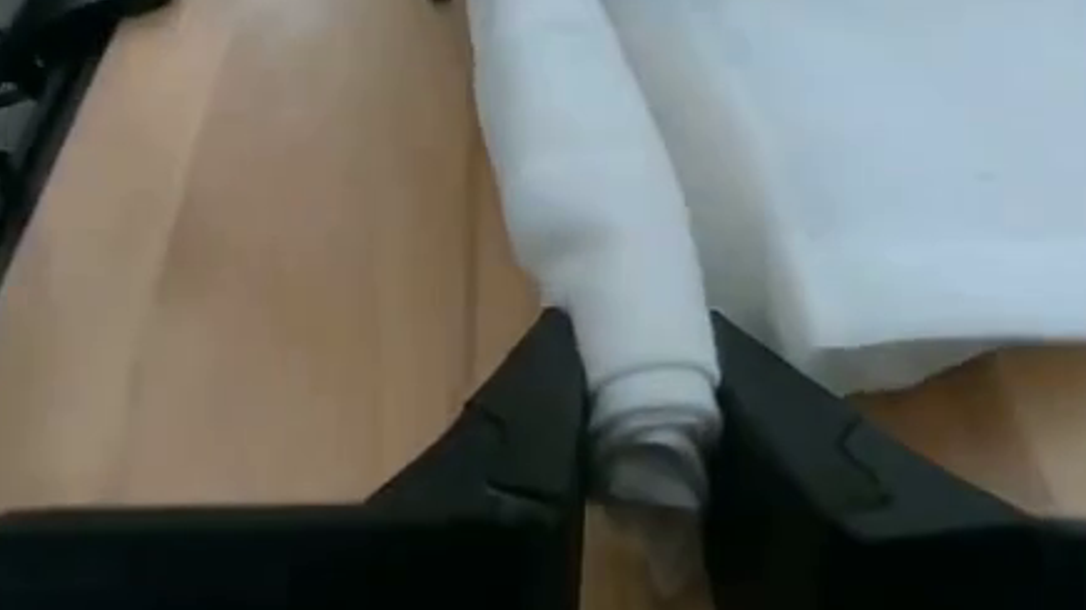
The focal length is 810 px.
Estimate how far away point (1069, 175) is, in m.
0.106
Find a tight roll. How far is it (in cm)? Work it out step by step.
Position in the image: (579, 222)
Edge pixels: (516, 251), (678, 192)
Size in pixels = √((678 − 516)² + (251 − 192)²) = 172 px
Physical size ≈ 2.2 cm
Depth = focal length × physical size / size in pixels = 810 × 2.2 / 172 = 10.4 cm
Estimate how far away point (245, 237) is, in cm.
15.0
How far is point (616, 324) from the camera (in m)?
0.089
